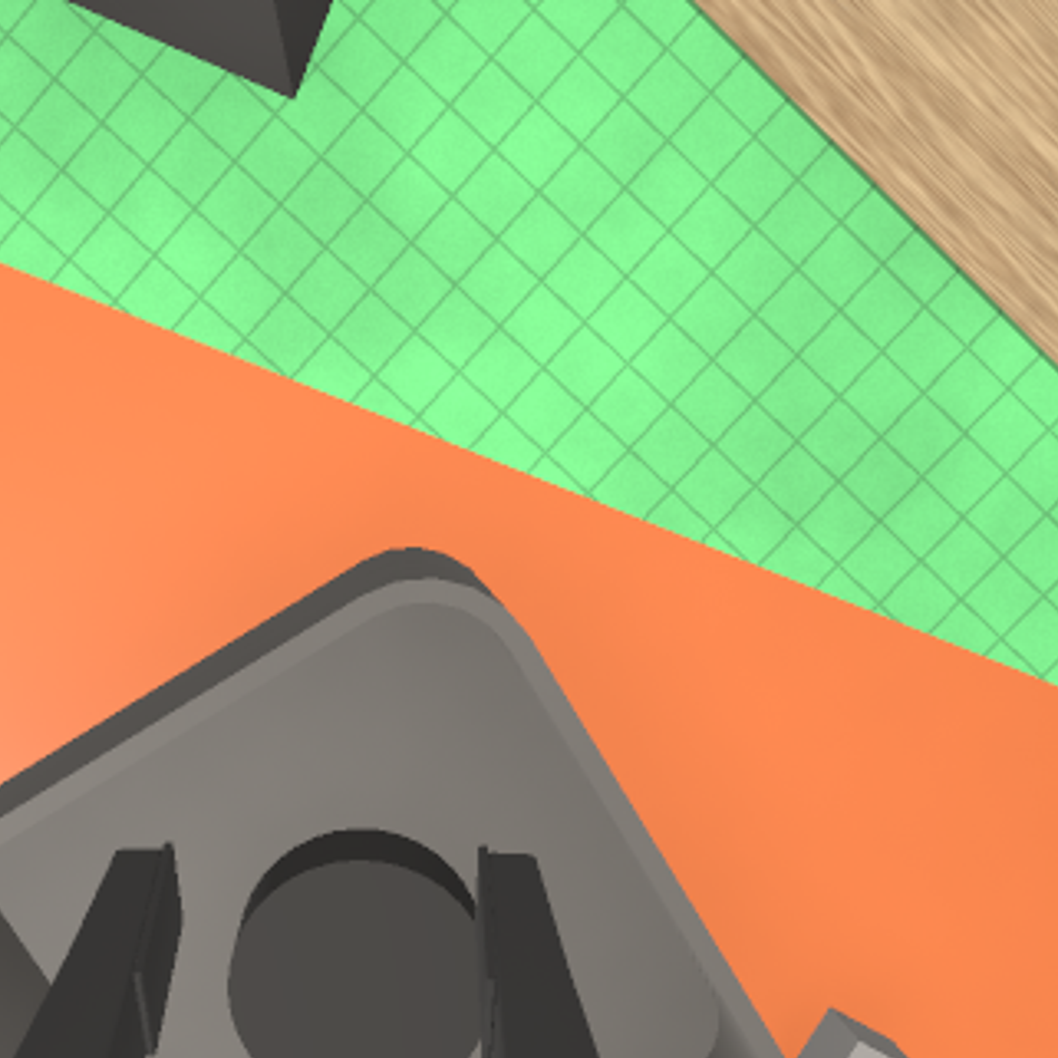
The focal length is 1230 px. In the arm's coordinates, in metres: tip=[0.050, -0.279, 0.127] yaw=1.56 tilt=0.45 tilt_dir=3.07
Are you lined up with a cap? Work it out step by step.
Cap: at (357, 970)
Going straight down, the gripper lands at: (344, 705)
Error right in the image ~ 0.004 m
Error up in the image ~ -0.051 m
Image right, in the arm's axes = (cos(yaw), sin(yaw)) = (cos(1.56), sin(1.56)) = (0.011, 1.000)
Image up, in the arm's axes = (-sin(yaw), cos(yaw)) = (-1.000, 0.011)
Move = error right * image right + error up * image up = 0.004 * (0.011, 1.000) + (-0.051) * (-1.000, 0.011) = (0.051, 0.003) m
Target = tip + move = (0.050, -0.279) + (0.051, 0.003) = (0.101, -0.276) m
Length of the move = sqrt(0.051**2 + 0.003**2) = 0.051 m
Lined up (within 0.02 m)? 0.051 >= 0.02, so no
